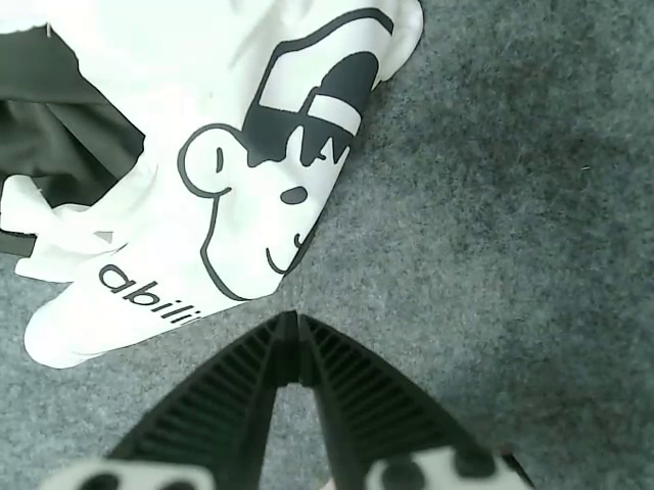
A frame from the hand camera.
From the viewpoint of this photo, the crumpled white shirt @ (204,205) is 16.7 centimeters away.
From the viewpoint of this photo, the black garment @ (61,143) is 19.9 centimeters away.
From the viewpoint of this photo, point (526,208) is 22.3 centimeters away.
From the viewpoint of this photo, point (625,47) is 20.8 centimeters away.
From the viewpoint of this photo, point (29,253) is 23.3 centimeters away.
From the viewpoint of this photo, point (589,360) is 23.1 centimeters away.
